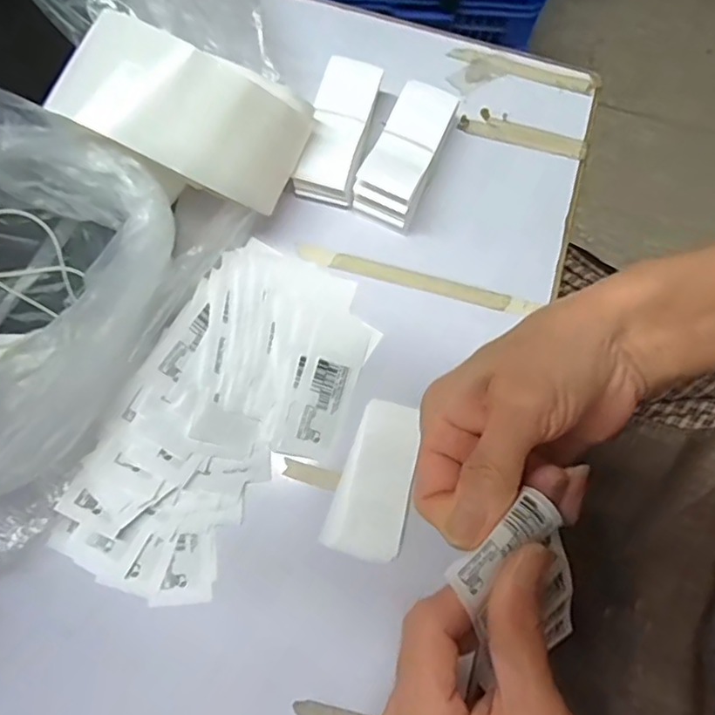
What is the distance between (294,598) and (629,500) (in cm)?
20.8

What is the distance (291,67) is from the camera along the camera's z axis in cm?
35.3

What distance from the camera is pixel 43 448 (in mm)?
254

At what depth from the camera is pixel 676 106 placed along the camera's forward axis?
1251mm

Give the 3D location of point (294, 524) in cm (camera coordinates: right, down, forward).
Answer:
(-3.2, 8.5, 31.0)

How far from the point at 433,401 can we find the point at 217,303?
126mm

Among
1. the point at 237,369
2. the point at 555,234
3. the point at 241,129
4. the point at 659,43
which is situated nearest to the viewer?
the point at 241,129

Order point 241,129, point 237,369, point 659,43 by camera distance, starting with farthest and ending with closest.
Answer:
point 659,43 → point 237,369 → point 241,129

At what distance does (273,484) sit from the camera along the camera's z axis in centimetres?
31.2

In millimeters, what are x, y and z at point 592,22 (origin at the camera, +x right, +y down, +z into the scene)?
(501, -714, 1288)

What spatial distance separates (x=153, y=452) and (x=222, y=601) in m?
0.080

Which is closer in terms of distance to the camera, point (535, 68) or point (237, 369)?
point (237, 369)

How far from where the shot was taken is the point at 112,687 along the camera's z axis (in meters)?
0.289

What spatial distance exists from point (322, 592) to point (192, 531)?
71 mm

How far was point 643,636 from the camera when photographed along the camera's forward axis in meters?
0.306

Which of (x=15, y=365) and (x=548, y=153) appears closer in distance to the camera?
(x=15, y=365)

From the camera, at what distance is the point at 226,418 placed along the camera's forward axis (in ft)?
0.995

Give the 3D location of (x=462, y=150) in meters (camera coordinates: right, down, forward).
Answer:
(0.062, -0.123, 0.359)

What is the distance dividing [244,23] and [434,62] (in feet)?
0.376

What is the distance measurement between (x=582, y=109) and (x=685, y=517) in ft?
0.792

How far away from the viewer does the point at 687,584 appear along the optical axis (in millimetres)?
297

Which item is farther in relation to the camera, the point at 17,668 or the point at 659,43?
the point at 659,43

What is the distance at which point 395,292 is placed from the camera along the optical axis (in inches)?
13.34
